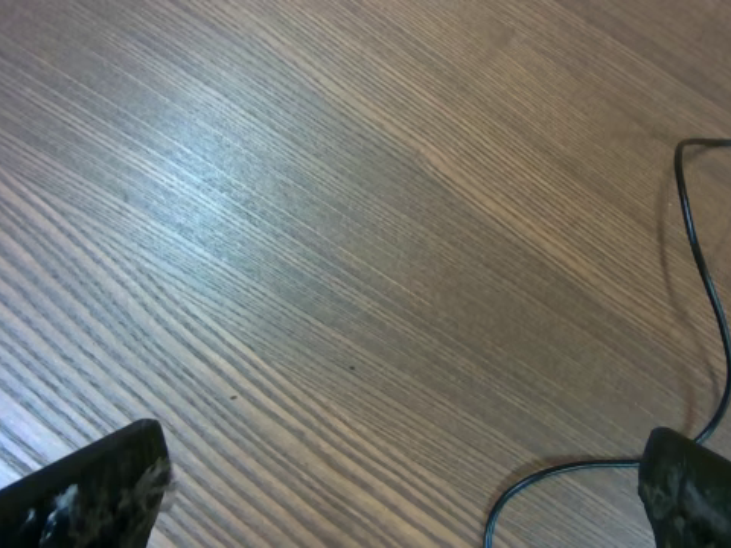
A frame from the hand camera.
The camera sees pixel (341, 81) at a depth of 10.2 in.
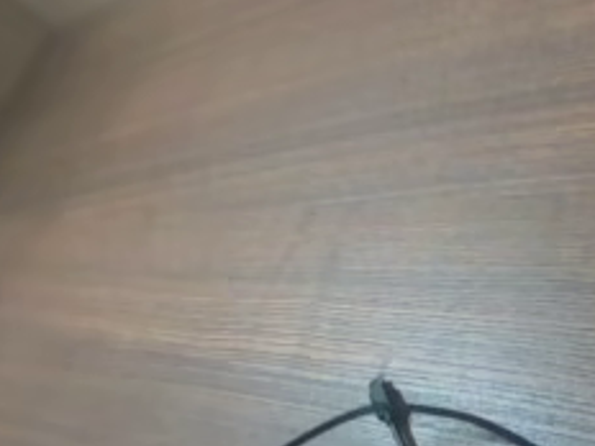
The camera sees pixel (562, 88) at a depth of 15.8 in.
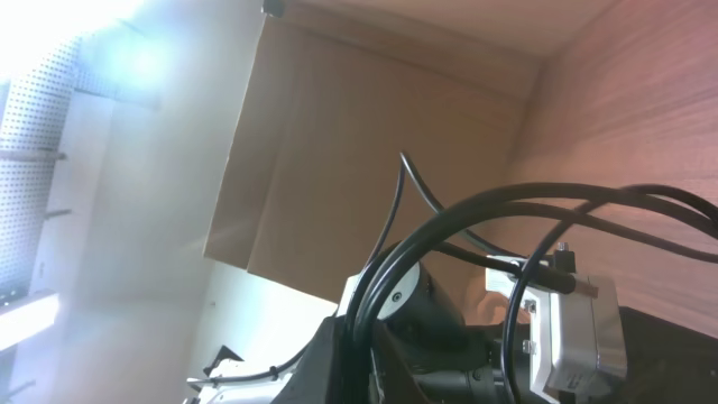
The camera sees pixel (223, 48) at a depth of 91.9 in.
